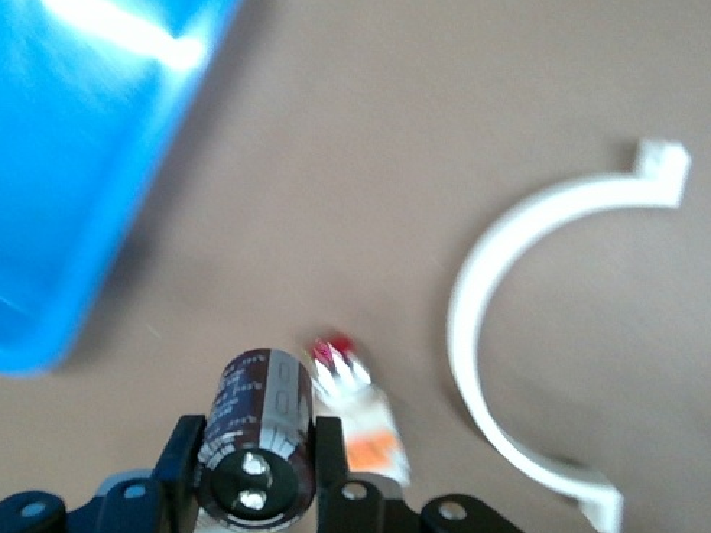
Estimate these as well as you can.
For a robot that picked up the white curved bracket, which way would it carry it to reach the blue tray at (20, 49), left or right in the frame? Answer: Left.
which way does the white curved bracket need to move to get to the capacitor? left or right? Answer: Left.
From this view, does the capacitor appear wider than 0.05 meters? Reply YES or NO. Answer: NO.
